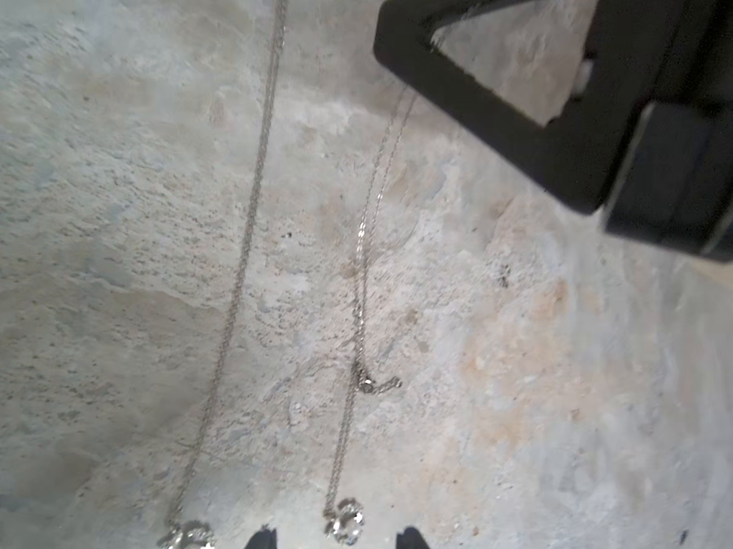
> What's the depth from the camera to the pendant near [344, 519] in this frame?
Approximately 14.6 cm.
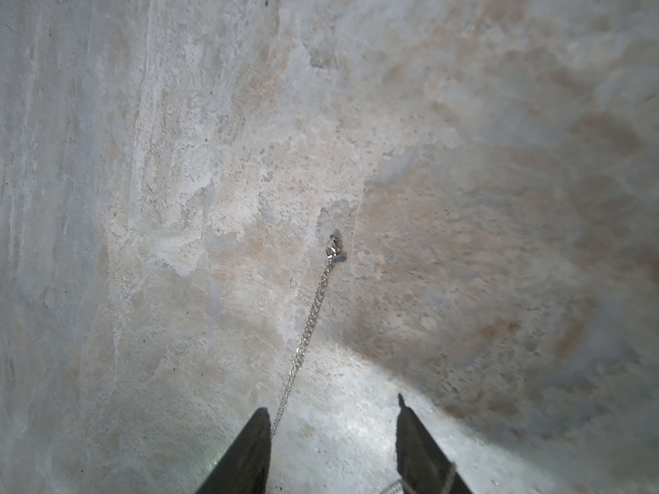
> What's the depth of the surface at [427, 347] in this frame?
Approximately 10.5 cm.
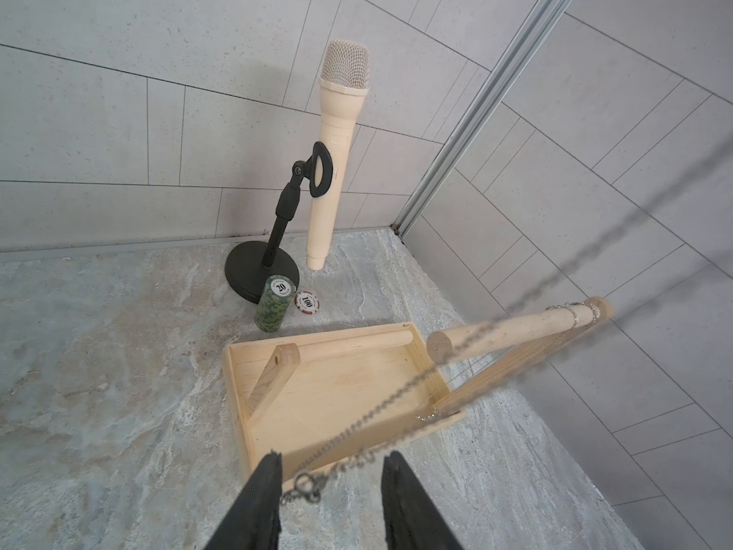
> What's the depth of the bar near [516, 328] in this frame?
Approximately 20.7 cm.
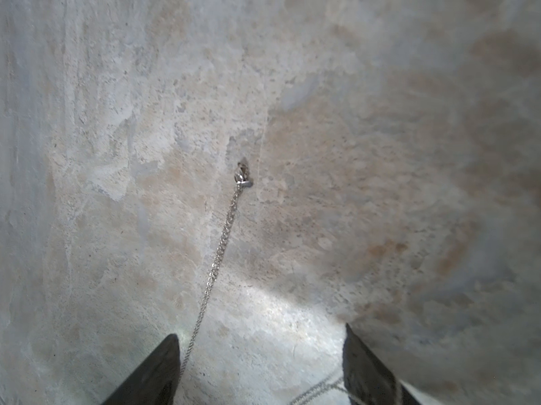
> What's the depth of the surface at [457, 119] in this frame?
Approximately 7.6 cm.
